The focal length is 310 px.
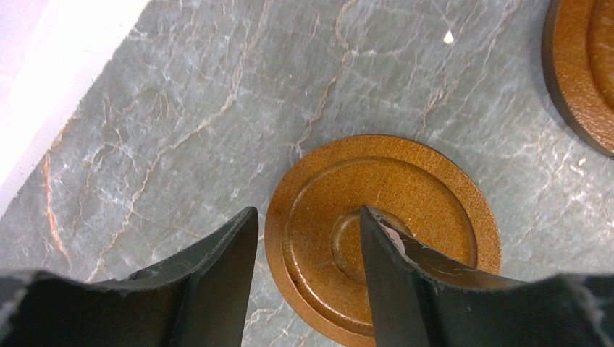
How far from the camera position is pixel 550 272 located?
0.445 ft

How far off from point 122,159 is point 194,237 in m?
0.069

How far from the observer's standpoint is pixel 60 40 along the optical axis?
0.612ft

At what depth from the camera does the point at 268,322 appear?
0.186 meters

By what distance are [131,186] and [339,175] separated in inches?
5.46

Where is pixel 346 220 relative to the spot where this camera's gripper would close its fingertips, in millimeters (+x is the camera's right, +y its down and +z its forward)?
(19, 4, 4)

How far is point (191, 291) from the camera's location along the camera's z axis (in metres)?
0.064

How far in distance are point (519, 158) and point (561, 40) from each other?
1.81 inches

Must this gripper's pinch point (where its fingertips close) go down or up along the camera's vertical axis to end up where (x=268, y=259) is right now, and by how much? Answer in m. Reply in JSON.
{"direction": "down", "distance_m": 0.027}

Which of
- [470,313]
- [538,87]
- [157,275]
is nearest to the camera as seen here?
[470,313]

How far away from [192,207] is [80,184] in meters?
0.093

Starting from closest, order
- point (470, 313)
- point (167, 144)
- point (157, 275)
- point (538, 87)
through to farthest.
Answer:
1. point (470, 313)
2. point (157, 275)
3. point (538, 87)
4. point (167, 144)

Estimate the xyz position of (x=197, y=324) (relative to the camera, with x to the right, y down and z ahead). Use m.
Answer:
(-0.025, 0.033, 0.068)

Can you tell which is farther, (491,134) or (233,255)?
(491,134)

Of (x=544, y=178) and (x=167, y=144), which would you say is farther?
(x=167, y=144)

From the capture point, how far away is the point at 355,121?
0.149 meters

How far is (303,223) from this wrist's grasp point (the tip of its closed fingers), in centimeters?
1.2

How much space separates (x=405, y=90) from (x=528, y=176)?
0.064 m

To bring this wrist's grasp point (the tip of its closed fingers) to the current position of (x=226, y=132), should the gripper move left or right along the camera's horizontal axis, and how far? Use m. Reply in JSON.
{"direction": "left", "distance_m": 0.045}

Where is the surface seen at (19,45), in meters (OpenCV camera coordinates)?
(-0.169, -0.075, 0.180)

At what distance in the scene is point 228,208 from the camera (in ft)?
0.592

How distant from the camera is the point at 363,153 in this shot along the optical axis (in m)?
0.142

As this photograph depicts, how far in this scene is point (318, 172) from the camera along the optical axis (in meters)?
0.151

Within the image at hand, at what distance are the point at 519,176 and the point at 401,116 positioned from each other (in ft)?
0.184

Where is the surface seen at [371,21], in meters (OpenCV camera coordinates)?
(0.027, -0.068, 0.139)

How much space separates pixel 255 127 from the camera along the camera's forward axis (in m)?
0.166
